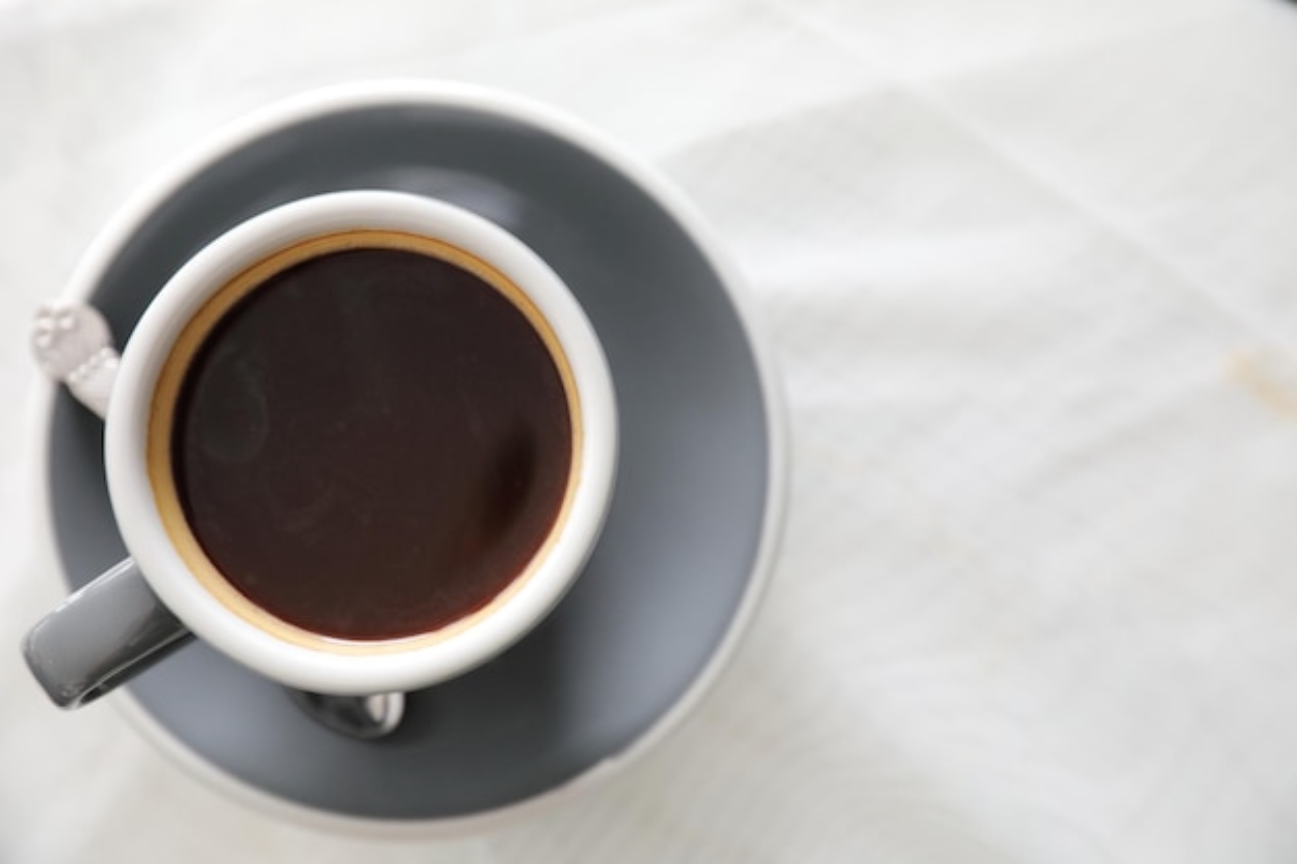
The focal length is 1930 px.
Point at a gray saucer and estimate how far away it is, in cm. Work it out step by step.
Pixel: (643, 541)
Edge pixels: (481, 809), (494, 112)
Span in the image = √((494 - 481)² + (809 - 112)²) = 697 px
Real span ≈ 12.9 cm
Depth = focal length · real span / span in the image = 1930 · 12.9 / 697 = 35.7 cm
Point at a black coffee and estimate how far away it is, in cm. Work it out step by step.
Pixel: (371, 444)
Edge pixels: (181, 498), (562, 390)
Span in the image = √((562 - 181)² + (498 - 390)²) = 396 px
Real span ≈ 7.0 cm
Depth = focal length · real span / span in the image = 1930 · 7.0 / 396 = 34.1 cm
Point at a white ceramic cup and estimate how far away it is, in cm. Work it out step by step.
Pixel: (187, 601)
Edge pixels: (38, 676), (577, 303)
Span in the image = √((577 - 38)² + (676 - 303)²) = 655 px
Real span ≈ 10.9 cm
Depth = focal length · real span / span in the image = 1930 · 10.9 / 655 = 32.1 cm
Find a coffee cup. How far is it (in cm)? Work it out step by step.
Pixel: (344, 456)
Edge pixels: (34, 672), (572, 299)
Span in the image = √((572 - 34)² + (672 - 299)²) = 655 px
Real span ≈ 11.6 cm
Depth = focal length · real span / span in the image = 1930 · 11.6 / 655 = 34.2 cm
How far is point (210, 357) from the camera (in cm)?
33.6
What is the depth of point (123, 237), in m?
0.347
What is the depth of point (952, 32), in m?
0.409
